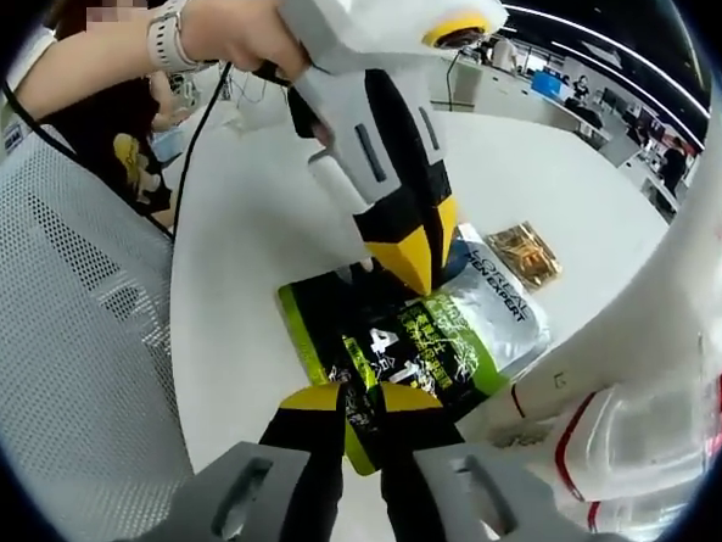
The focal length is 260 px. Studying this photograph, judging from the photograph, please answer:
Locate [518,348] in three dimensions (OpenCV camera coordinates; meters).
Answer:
(0.098, 0.049, 0.134)

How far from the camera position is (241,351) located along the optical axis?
0.131m

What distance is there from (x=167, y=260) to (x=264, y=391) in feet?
0.479

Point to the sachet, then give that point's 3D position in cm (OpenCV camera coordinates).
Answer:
[417, 342], at (3.1, 4.0, 13.7)

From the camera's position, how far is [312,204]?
212 mm

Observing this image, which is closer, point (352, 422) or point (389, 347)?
point (352, 422)

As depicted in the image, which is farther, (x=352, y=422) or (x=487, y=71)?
(x=487, y=71)

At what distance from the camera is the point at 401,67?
0.322 feet

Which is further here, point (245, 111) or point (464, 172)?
point (245, 111)

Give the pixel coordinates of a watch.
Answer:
[177,44]

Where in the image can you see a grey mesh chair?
(73,342)

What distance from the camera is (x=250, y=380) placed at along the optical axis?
121 millimetres

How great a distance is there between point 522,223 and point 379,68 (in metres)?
0.201

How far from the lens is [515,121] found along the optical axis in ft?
1.630

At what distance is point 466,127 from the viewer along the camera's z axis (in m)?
0.379

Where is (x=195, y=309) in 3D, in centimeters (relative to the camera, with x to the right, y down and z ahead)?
(-10.9, 2.6, 14.4)

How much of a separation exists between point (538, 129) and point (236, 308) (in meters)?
0.777

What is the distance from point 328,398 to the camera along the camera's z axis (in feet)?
0.308

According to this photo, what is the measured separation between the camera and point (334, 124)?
87 millimetres

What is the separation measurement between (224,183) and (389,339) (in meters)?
0.226
